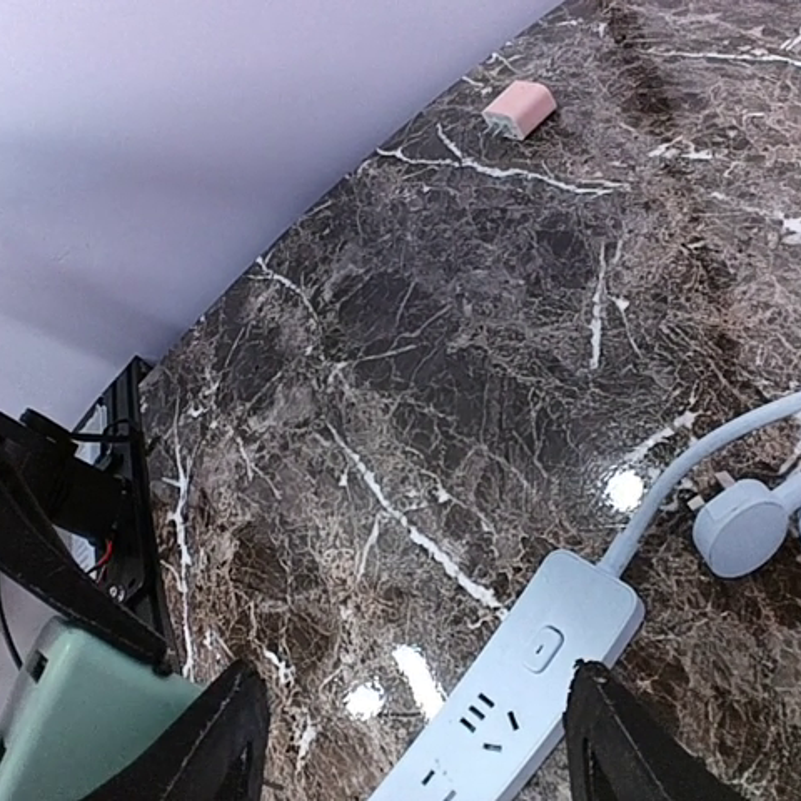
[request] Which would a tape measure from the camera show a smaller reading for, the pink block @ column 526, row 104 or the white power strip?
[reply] the white power strip
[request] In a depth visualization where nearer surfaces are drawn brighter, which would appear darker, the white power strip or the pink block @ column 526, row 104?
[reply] the pink block
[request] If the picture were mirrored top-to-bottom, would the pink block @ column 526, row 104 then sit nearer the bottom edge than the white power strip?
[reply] yes
